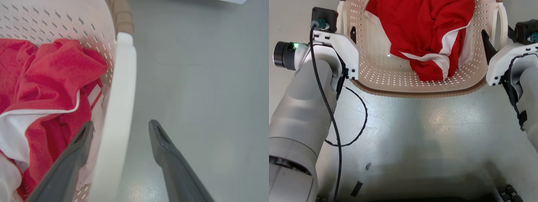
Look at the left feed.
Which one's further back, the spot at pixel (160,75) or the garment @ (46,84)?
spot at pixel (160,75)
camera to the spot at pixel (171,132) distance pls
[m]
0.199
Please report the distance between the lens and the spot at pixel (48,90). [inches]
4.6
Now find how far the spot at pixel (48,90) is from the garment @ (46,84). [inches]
0.3
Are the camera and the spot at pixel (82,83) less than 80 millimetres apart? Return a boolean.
False
